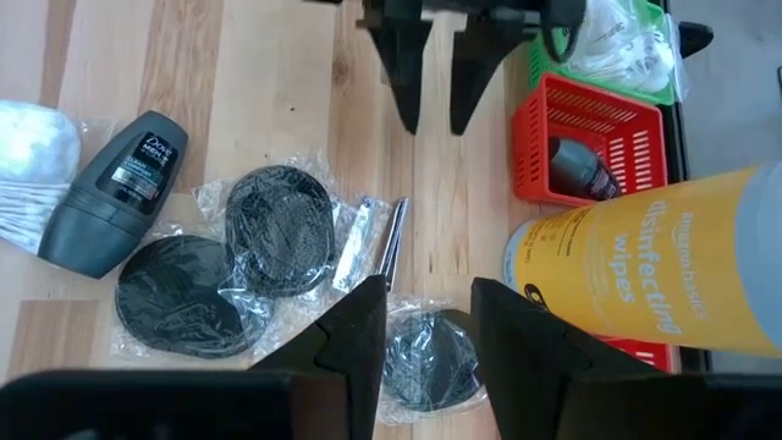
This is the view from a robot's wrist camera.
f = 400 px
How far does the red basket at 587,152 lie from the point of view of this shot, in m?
Approximately 0.367 m.

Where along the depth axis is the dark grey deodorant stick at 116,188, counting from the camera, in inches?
Estimated at 8.8 in.

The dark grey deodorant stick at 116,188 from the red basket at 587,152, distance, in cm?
Just about 37.0 cm.

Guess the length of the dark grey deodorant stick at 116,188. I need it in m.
Roughly 0.107 m at its longest.

